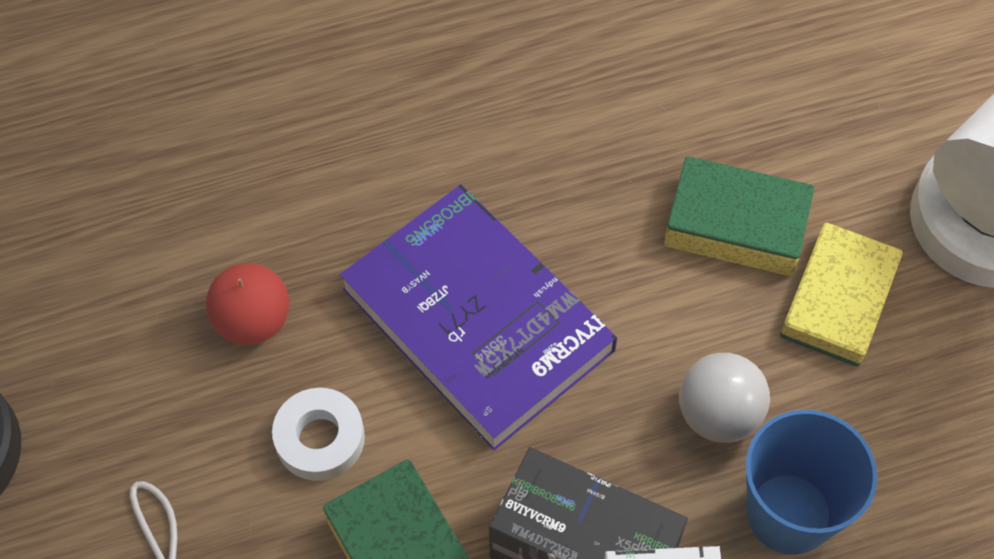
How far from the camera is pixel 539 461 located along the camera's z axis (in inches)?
41.11

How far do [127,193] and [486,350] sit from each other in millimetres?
337

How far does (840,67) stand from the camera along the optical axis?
1288 mm

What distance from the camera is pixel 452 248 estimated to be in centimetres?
117.7

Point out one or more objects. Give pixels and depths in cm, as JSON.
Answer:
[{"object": "book", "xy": [478, 315], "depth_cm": 114.9}, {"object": "cup", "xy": [807, 480], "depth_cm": 110.7}]

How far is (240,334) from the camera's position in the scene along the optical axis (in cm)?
112.9

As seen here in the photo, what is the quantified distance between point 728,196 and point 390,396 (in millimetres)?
312

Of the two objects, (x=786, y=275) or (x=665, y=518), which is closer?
(x=665, y=518)

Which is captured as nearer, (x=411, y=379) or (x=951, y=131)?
(x=411, y=379)

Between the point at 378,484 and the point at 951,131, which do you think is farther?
the point at 951,131

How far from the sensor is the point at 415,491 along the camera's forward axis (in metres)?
1.07

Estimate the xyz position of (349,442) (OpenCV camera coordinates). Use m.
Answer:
(-0.109, 0.121, 1.108)

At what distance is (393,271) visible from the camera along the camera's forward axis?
1168 millimetres

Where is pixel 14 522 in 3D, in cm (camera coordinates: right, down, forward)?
(-35.6, 17.9, 110.0)

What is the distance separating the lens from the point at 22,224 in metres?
1.22

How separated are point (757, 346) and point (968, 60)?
0.34 m

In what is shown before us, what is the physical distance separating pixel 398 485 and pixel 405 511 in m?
0.02

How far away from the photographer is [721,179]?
1.20m
